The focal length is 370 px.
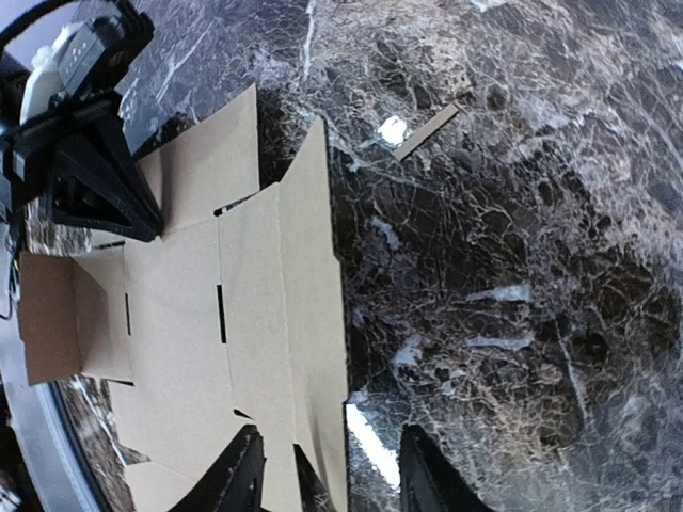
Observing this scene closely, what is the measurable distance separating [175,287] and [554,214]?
195 mm

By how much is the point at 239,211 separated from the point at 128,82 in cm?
20.0

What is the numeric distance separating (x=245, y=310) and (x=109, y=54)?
0.144 meters

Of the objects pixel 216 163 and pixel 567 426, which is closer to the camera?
pixel 567 426

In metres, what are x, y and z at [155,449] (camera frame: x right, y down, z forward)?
(-0.129, 0.141, 0.221)

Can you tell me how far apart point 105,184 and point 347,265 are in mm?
144

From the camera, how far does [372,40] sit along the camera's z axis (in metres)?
0.143

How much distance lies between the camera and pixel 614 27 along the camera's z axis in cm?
9.1

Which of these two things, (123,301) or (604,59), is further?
(123,301)

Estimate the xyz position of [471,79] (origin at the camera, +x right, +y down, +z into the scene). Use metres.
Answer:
(0.053, -0.068, 0.122)

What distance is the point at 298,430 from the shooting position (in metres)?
0.149

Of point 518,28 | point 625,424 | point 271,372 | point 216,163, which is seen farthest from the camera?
point 216,163

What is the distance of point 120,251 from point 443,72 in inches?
9.41

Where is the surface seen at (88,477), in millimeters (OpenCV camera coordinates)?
(-286, 259, 309)

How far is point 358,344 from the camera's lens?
14.3 centimetres

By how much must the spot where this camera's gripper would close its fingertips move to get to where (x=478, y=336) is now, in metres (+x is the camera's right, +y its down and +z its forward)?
(0.051, -0.024, 0.026)

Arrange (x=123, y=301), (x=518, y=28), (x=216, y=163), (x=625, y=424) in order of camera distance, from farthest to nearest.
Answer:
(x=123, y=301) > (x=216, y=163) > (x=518, y=28) > (x=625, y=424)

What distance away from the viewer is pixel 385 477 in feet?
0.441

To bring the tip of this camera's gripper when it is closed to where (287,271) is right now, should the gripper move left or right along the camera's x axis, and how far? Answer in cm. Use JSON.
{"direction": "left", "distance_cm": 1.9}

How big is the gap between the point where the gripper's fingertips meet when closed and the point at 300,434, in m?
0.058

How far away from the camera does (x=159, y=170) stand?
0.709ft

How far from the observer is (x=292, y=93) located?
0.538ft

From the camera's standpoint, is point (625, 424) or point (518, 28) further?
point (518, 28)

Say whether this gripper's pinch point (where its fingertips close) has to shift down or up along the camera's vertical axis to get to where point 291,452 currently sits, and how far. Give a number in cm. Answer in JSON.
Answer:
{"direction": "down", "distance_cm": 4.0}

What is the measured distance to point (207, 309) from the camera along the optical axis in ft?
0.614

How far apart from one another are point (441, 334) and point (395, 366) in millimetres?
22

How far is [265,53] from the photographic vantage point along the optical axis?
0.175 m
